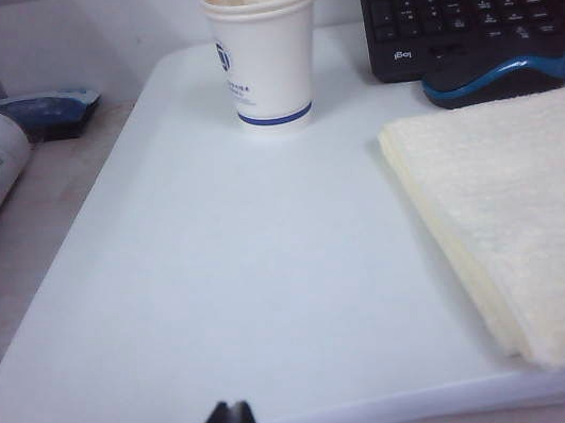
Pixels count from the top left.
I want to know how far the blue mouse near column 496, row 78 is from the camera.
12.7 in.
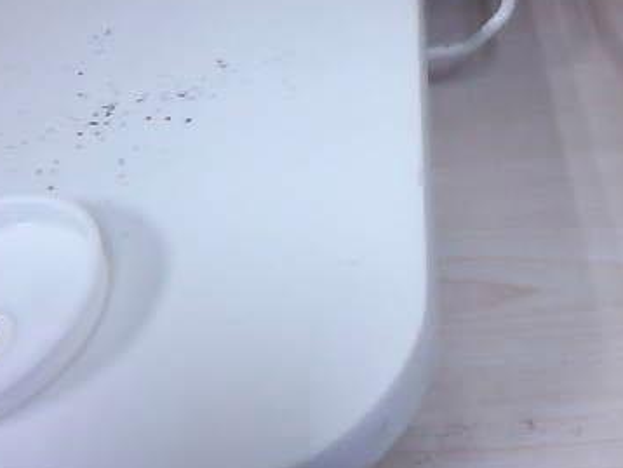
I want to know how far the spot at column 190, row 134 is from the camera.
9.2 in.
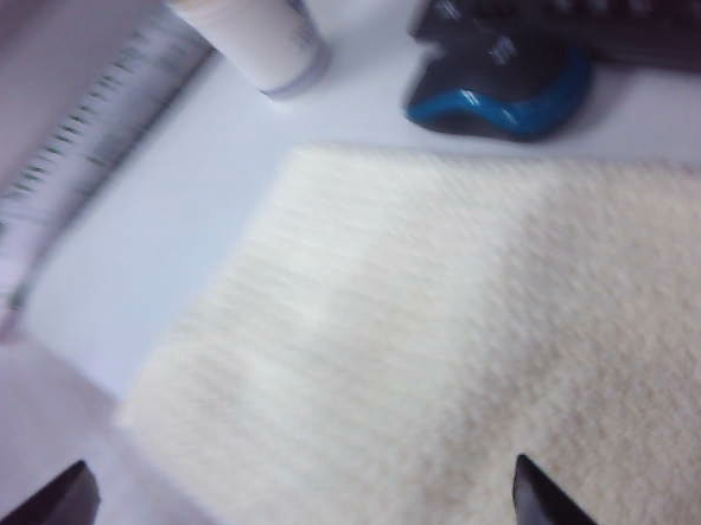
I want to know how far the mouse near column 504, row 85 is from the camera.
9.8 in.
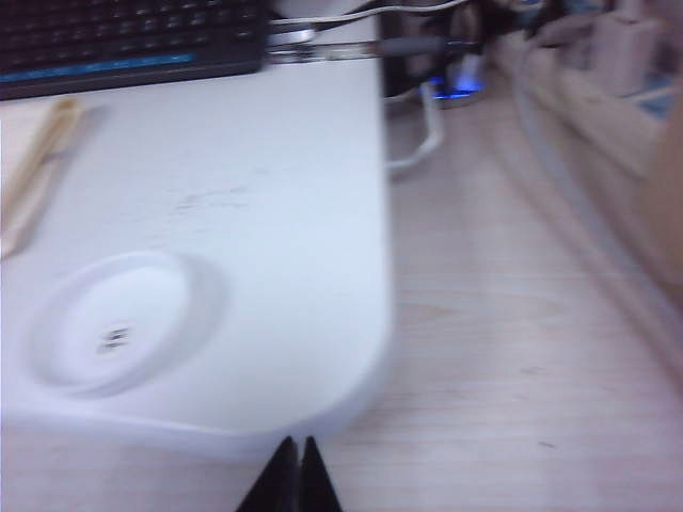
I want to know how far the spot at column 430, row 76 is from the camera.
13.9 in.
